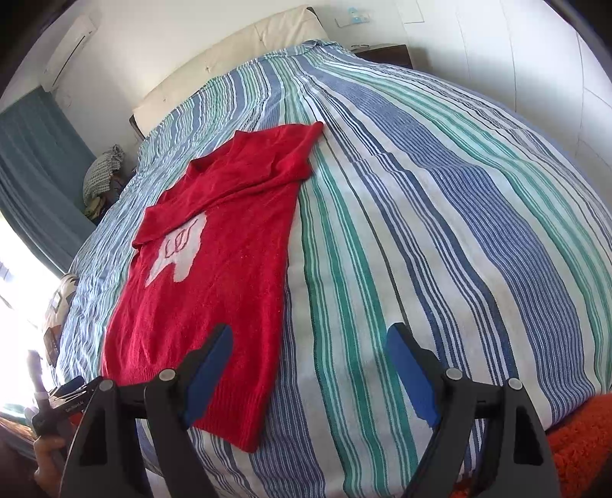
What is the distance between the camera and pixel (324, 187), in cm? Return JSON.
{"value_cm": 24.6}
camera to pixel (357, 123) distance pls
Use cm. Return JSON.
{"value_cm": 29.0}
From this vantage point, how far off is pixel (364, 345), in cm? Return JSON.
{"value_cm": 13.6}
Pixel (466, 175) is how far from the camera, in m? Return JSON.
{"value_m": 0.167}
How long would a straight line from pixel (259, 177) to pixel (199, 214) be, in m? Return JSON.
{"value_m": 0.110}
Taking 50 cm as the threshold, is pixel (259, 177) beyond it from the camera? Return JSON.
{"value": false}
